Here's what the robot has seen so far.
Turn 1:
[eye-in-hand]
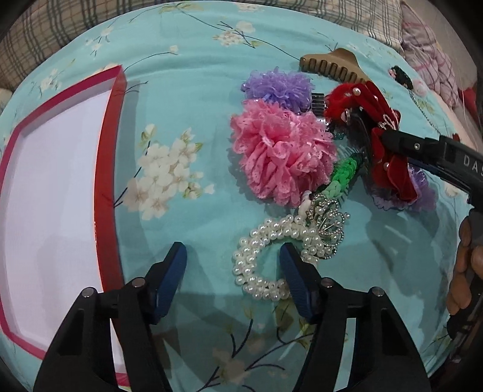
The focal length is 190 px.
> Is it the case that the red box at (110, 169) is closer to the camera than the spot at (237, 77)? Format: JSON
{"value": true}
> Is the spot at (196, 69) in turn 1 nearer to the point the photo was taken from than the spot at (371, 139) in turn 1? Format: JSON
{"value": false}
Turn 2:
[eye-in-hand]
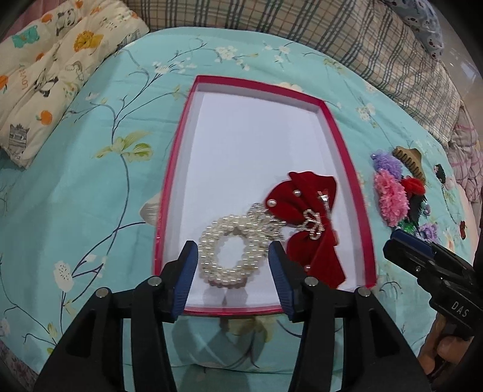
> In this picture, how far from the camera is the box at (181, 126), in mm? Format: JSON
{"value_mm": 181}
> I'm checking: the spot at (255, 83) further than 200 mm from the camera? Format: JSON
{"value": true}
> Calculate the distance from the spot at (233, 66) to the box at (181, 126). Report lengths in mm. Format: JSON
{"value_mm": 191}
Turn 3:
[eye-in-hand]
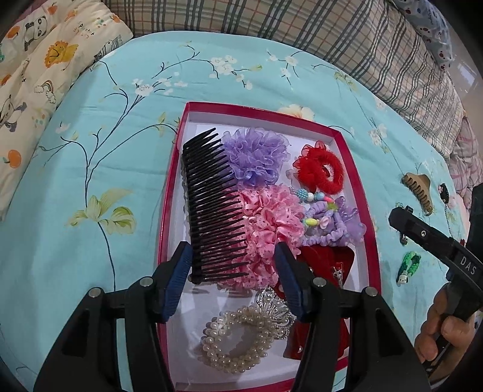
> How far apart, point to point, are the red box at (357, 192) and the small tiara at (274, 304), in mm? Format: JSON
{"value_mm": 159}
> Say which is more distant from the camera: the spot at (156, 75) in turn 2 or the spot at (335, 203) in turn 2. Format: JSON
{"value": "spot at (156, 75) in turn 2"}
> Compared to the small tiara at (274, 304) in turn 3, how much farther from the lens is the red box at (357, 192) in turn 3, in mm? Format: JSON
{"value_mm": 54}
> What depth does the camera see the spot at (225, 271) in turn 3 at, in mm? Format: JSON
{"value_mm": 126}
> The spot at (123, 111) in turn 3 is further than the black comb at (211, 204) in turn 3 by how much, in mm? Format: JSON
{"value_mm": 43}
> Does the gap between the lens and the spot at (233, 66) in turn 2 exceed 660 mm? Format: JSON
{"value": false}
